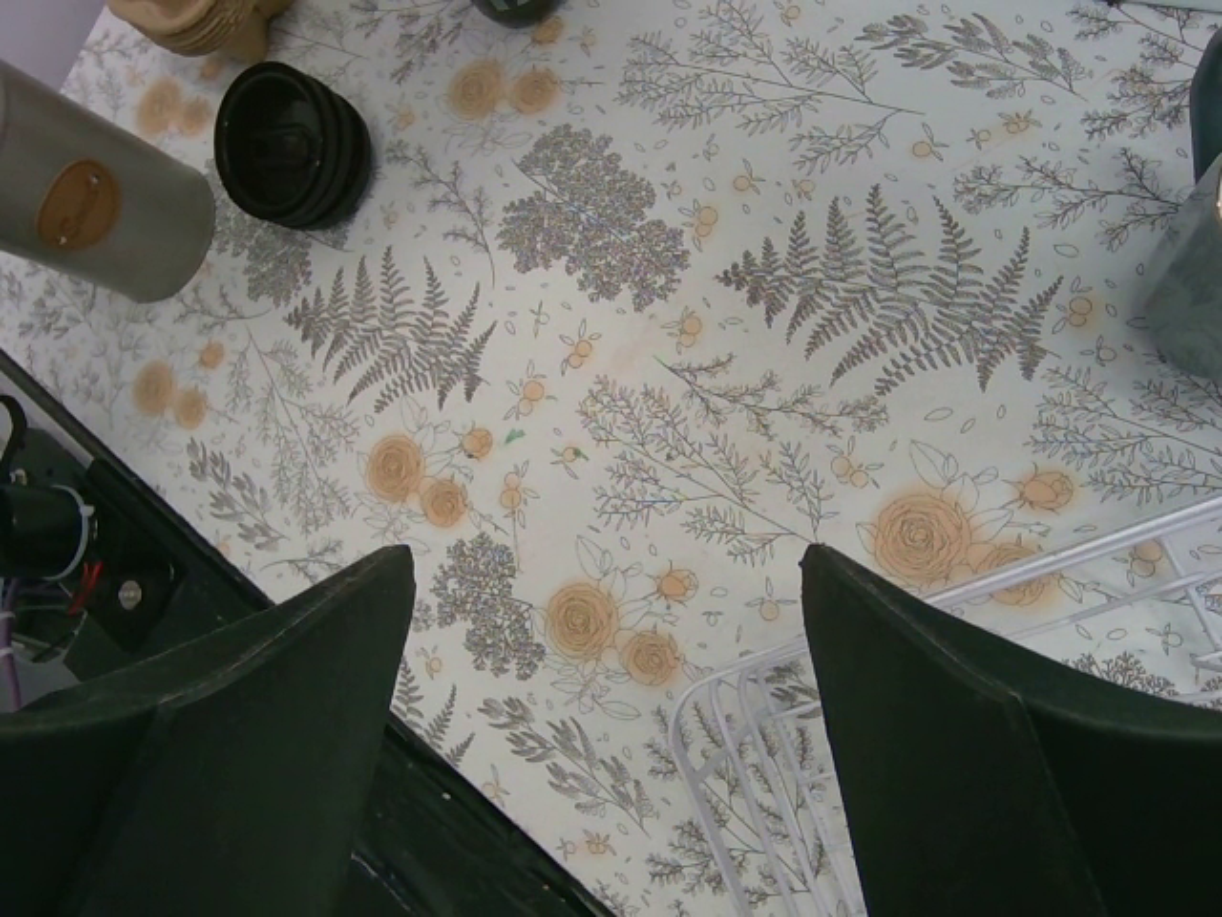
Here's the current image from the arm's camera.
Now find how far the grey handled mug at (1186, 266) is from the brown label at (79, 211).
Options: 0.555 metres | 0.957 metres

0.555 metres

Tell me how far into the scene the brown label sits, measured from the camera.
Options: 0.442 metres | 0.902 metres

0.442 metres

How far does the grey handled mug at (1186, 266) lie from the point of view of this shot?
Options: 0.255 metres | 0.151 metres

0.255 metres

